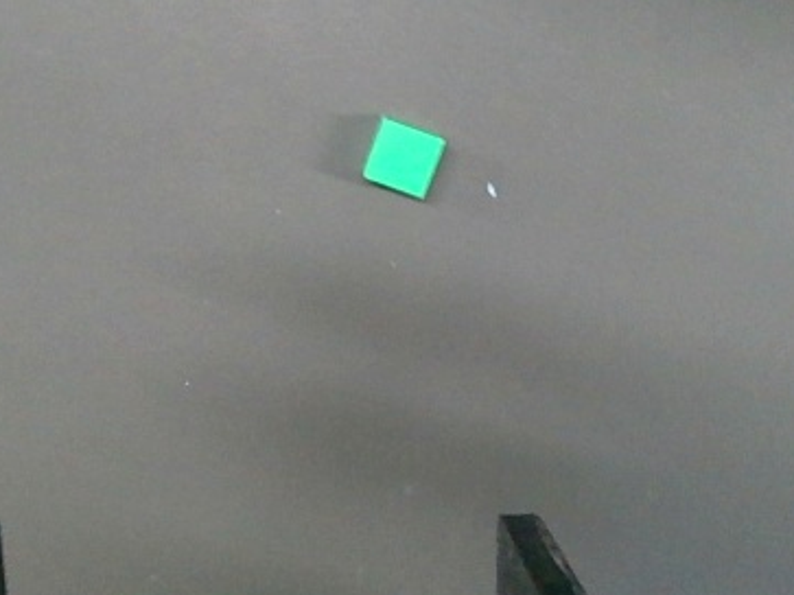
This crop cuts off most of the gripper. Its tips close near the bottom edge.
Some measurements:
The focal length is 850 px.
Horizontally, the green cube is offset from the gripper to the right.
Aligning the fingers with the green cube, as seen in the wrist camera, takes a vertical move of 8.9 cm up.
The remaining forward travel before the fingers are even with the green cube is 33.7 cm.
